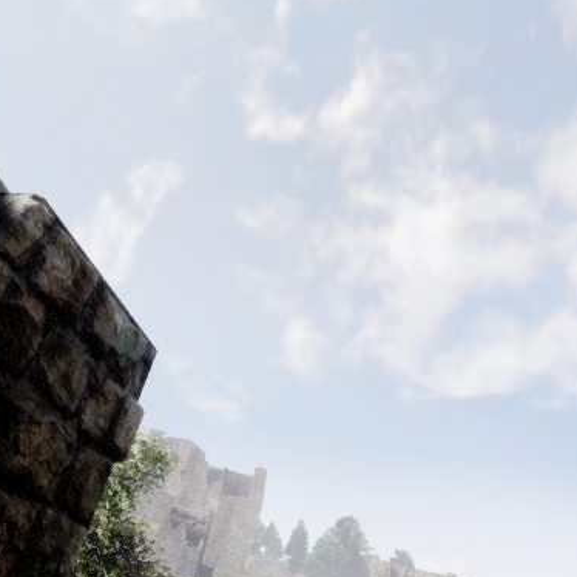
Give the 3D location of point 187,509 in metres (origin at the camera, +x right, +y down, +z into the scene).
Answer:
(-11.36, 24.36, 53.08)

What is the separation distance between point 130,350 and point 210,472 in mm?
71312

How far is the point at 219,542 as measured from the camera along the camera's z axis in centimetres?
5540

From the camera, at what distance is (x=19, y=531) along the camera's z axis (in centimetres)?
186

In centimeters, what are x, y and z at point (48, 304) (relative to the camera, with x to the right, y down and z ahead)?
(-102, 7, 198)

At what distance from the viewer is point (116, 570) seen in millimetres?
6990

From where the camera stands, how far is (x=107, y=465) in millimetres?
2433

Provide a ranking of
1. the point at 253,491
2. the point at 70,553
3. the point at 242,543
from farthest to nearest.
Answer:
the point at 253,491
the point at 242,543
the point at 70,553

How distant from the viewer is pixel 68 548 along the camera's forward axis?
2.16m

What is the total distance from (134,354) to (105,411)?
0.36 meters

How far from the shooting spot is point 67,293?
2.09 m

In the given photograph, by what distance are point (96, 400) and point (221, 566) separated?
132ft

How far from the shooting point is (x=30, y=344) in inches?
74.3

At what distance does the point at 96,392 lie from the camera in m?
2.32

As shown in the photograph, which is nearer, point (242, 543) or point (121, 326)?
point (121, 326)

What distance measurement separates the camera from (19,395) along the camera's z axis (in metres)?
1.84

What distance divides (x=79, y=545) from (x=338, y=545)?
77.9m

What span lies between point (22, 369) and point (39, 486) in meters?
0.53

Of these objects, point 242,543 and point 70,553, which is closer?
point 70,553

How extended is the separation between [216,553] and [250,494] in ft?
31.2

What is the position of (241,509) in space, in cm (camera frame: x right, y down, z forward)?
(-587, 2606, 5758)

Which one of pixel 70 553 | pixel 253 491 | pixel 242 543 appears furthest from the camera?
pixel 253 491
